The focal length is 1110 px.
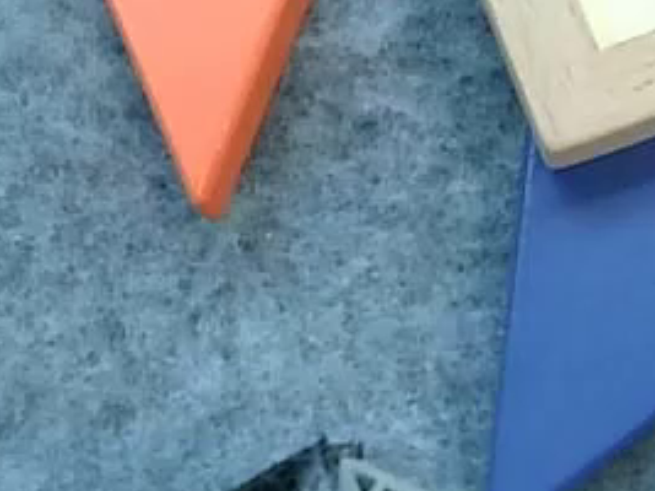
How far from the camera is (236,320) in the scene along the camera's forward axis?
145 mm

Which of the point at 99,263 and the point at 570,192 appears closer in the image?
the point at 570,192

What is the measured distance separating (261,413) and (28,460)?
0.033 metres

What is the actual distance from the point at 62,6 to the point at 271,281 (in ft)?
0.162

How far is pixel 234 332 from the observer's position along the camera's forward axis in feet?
0.475

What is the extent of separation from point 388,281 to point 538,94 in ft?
0.108

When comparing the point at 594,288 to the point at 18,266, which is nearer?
the point at 594,288

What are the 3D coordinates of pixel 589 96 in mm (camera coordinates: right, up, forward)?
(28, 16, 119)

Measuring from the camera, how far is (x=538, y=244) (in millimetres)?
127

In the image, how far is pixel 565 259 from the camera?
0.126 m

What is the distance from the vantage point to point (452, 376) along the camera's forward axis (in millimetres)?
137

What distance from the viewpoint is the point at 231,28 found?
5.37 inches

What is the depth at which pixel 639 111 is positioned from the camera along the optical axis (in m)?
0.117

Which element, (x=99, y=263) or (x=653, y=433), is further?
(x=99, y=263)

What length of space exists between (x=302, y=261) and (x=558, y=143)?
0.040 metres

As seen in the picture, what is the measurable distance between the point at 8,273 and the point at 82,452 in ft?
0.088

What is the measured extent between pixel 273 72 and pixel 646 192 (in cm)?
4.7

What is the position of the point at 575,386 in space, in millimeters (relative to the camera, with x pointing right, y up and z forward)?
(28, -16, 123)

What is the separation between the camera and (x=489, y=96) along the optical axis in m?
0.141

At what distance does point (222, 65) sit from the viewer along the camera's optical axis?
136 mm

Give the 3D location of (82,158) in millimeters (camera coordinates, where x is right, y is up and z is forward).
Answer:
(-33, 12, 154)
